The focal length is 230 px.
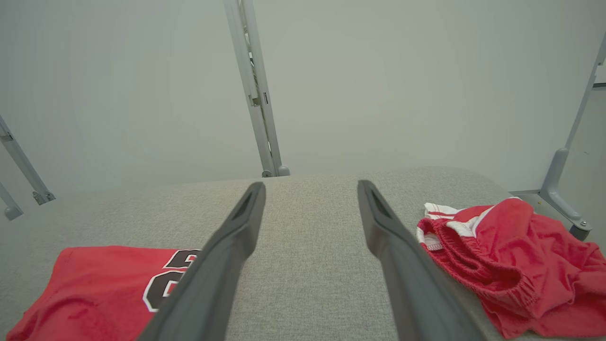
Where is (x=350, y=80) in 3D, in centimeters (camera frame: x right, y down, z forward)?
(13.9, -26.1, 69.0)

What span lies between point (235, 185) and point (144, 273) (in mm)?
277

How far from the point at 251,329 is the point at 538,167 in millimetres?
1004

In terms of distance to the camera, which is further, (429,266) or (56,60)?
(56,60)

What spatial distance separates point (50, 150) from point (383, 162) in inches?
50.03

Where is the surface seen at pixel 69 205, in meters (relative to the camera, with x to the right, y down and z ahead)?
(-0.537, 0.084, 0.515)

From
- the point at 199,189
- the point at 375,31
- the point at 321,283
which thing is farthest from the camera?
the point at 375,31

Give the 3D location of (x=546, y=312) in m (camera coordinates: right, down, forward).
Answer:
(0.203, 0.120, 0.182)

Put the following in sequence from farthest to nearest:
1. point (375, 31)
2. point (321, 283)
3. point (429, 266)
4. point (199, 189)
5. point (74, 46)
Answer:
1. point (74, 46)
2. point (375, 31)
3. point (199, 189)
4. point (321, 283)
5. point (429, 266)

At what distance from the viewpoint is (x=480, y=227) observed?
0.25m

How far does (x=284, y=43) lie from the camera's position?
2.171ft

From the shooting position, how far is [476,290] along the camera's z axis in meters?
0.20

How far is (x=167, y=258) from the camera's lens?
263mm

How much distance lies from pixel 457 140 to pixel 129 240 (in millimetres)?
877

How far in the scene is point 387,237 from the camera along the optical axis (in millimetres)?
77

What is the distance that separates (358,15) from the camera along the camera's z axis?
61.5 cm

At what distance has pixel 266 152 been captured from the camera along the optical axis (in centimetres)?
81.3

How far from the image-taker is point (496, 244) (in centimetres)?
23.4

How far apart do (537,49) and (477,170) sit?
1.249ft

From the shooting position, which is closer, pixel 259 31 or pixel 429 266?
pixel 429 266

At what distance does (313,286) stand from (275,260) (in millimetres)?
60

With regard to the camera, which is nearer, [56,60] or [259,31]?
[259,31]

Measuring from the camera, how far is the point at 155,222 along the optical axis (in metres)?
0.39
